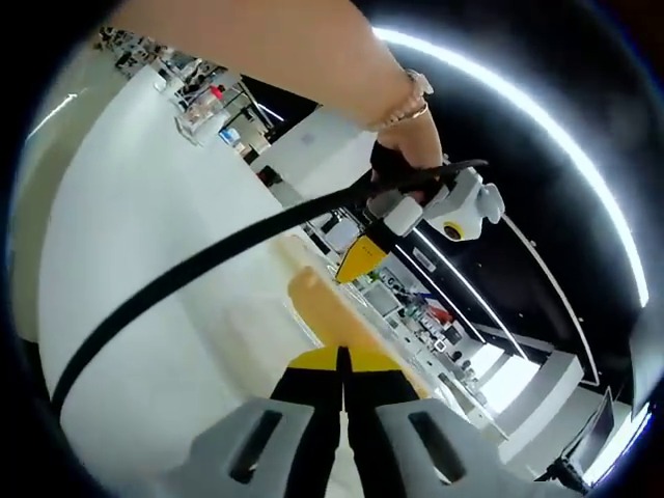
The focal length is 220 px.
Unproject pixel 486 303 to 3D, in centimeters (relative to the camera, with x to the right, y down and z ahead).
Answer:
(315.1, 114.8, 409.7)

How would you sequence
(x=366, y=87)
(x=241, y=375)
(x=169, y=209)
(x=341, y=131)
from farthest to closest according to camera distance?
(x=341, y=131) → (x=169, y=209) → (x=366, y=87) → (x=241, y=375)

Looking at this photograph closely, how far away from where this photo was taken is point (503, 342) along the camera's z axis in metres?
4.316

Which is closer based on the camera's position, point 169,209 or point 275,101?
point 169,209

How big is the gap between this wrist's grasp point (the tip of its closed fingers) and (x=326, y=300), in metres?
0.036

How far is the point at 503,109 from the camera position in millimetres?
1415

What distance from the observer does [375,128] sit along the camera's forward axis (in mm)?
168

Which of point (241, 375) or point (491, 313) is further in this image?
point (491, 313)

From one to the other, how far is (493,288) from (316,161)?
4013 mm

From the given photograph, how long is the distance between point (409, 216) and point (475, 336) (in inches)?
245.94

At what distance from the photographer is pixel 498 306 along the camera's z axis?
381.9 centimetres

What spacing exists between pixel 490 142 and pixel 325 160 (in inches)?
87.31

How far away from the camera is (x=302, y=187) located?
9.882ft

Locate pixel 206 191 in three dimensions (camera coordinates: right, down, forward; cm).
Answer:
(-22.5, -9.9, 29.5)

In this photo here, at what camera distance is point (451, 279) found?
4.772 meters

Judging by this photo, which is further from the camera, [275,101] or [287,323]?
[275,101]

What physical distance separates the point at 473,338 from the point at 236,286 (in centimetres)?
630.5

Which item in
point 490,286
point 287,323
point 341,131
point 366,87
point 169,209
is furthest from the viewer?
point 490,286

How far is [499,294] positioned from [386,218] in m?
4.633

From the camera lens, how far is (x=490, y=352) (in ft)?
15.234

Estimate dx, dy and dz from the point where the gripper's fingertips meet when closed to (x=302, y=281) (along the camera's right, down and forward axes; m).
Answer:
(-0.040, -0.036, 0.018)

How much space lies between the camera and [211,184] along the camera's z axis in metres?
0.338

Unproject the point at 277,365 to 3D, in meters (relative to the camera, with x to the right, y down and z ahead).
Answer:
(-0.052, 0.086, 0.145)

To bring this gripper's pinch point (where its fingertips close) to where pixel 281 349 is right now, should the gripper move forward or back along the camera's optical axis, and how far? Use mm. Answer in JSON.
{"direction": "forward", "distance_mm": 42}

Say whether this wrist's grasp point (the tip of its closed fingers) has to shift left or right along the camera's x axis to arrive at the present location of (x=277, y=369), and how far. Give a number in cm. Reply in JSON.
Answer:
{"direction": "left", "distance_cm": 6.2}

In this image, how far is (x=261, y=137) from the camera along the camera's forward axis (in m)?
3.445

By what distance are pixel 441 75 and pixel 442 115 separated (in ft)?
1.796
